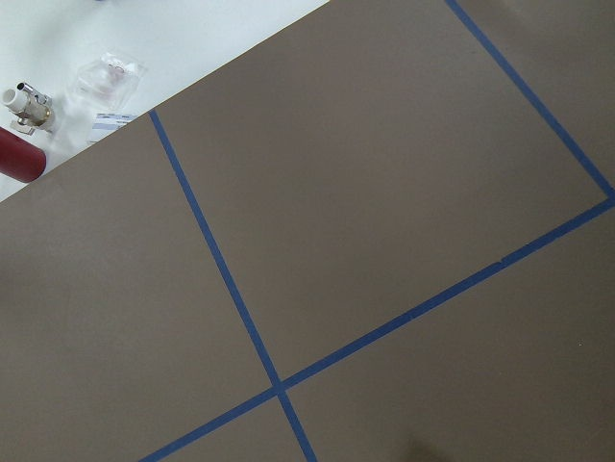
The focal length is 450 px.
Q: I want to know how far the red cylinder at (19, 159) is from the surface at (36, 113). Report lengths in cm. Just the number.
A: 8.3
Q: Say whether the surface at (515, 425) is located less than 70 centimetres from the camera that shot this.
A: Yes
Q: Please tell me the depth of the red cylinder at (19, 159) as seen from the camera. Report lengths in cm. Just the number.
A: 68.7
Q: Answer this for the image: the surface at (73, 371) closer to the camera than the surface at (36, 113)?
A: Yes
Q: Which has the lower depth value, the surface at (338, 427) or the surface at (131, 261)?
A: surface at (338, 427)
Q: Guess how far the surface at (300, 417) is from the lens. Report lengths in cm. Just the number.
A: 46.9
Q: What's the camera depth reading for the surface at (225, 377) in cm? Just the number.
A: 49.6
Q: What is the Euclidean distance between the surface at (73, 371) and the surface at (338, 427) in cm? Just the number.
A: 32.5
